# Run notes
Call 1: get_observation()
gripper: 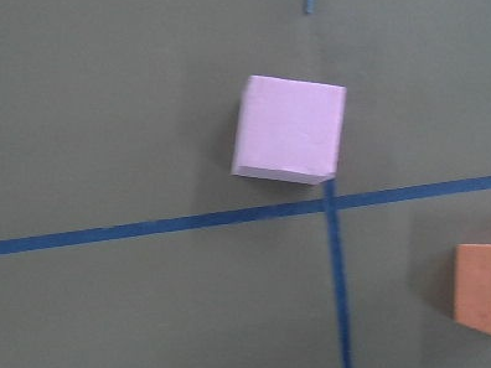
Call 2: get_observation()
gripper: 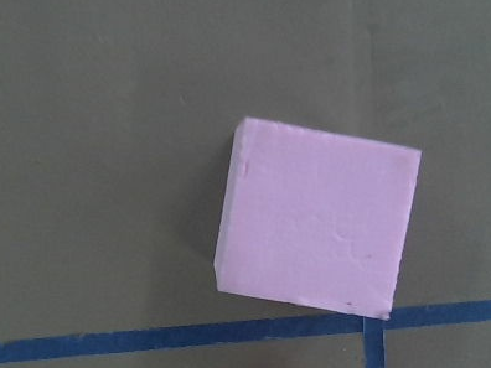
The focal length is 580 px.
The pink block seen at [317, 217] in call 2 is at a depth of 19.6 centimetres.
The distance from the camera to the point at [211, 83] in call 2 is 25.1 centimetres.
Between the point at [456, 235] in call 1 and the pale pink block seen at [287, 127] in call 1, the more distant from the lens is the point at [456, 235] in call 1.
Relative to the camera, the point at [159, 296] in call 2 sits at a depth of 25.1 centimetres.
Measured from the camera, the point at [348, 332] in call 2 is 25.7 centimetres away.
